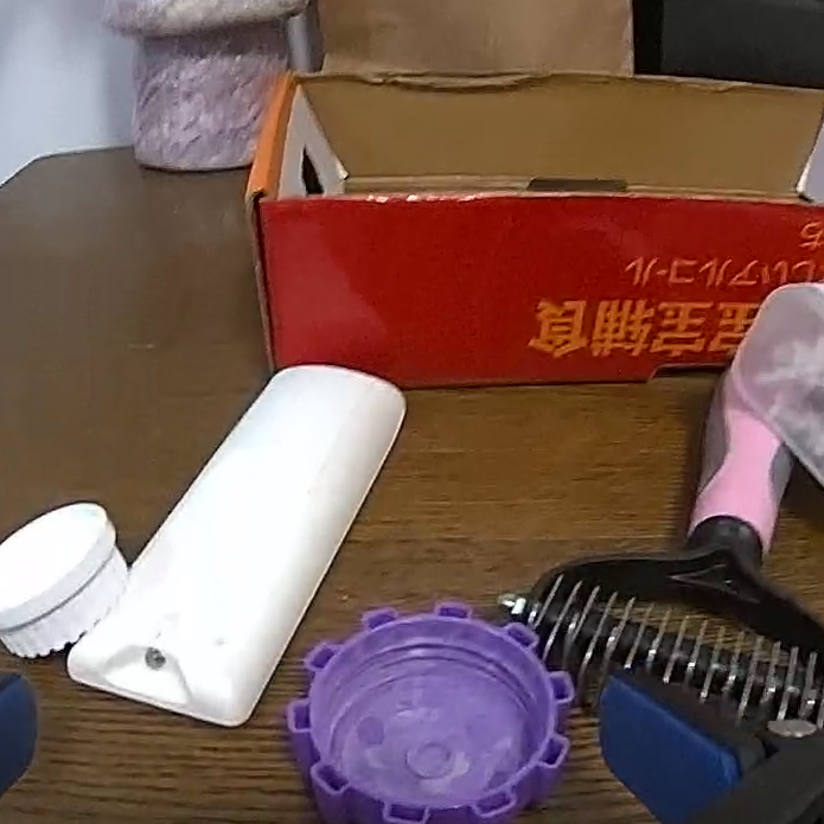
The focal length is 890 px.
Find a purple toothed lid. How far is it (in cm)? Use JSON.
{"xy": [427, 725], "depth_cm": 15.2}
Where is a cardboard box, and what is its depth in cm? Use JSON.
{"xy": [440, 227], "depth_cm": 26.5}
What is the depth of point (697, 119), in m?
0.46
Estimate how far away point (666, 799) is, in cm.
11.1
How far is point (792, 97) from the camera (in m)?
0.44
